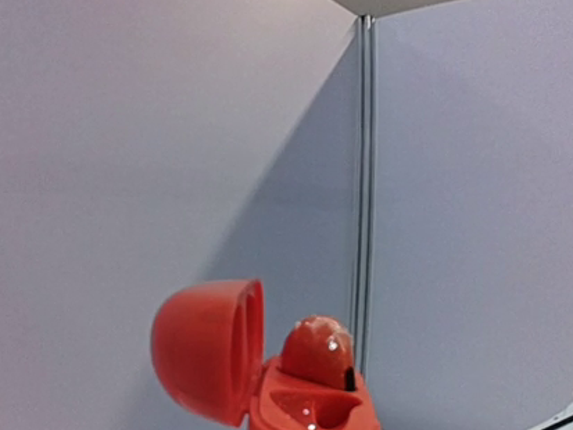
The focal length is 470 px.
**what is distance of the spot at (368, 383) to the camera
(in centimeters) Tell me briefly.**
The camera is separated from the spot at (368, 383) by 103.6 cm.

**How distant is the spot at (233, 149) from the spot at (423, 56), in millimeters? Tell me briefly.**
As the crow flies, the spot at (423, 56) to the spot at (233, 149) is 487 mm.

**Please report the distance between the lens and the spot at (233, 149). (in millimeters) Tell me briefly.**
The z-distance from the camera to the spot at (233, 149) is 778 mm.

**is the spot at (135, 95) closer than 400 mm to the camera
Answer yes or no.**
no

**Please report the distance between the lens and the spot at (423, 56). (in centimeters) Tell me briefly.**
The spot at (423, 56) appears at a camera distance of 96.2 cm.

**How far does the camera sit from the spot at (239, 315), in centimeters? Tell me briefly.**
The camera is separated from the spot at (239, 315) by 7.8 cm.

